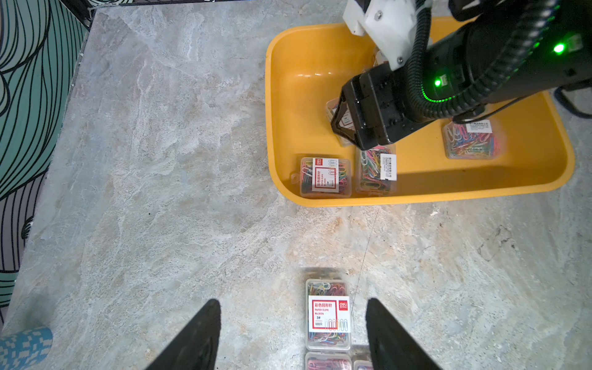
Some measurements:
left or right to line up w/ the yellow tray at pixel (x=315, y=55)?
right

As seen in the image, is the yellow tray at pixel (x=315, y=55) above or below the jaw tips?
above

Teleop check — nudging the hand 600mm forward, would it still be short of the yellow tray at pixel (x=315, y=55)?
no

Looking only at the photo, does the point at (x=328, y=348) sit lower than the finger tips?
yes

